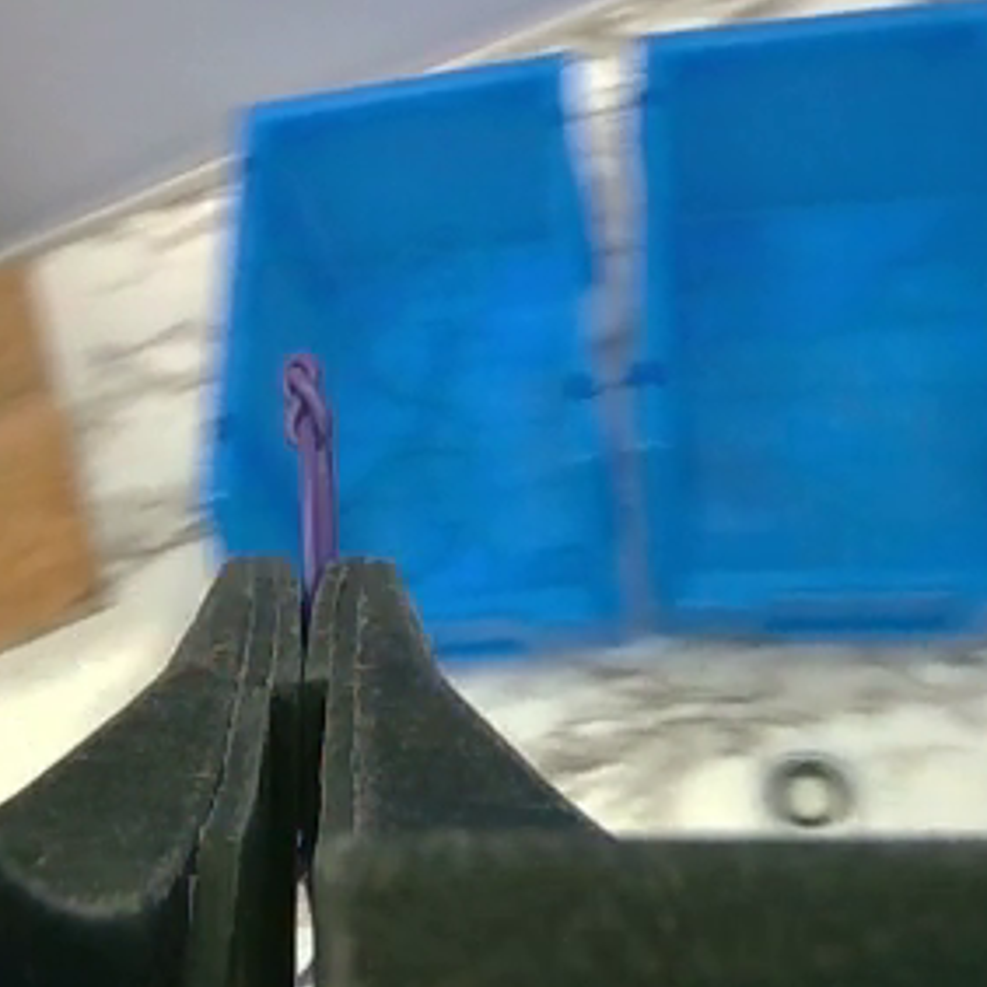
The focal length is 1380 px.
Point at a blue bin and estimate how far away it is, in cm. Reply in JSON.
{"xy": [862, 407], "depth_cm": 58.8}
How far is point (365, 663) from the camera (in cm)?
10.9
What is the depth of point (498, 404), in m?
0.63
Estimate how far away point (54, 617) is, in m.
0.62
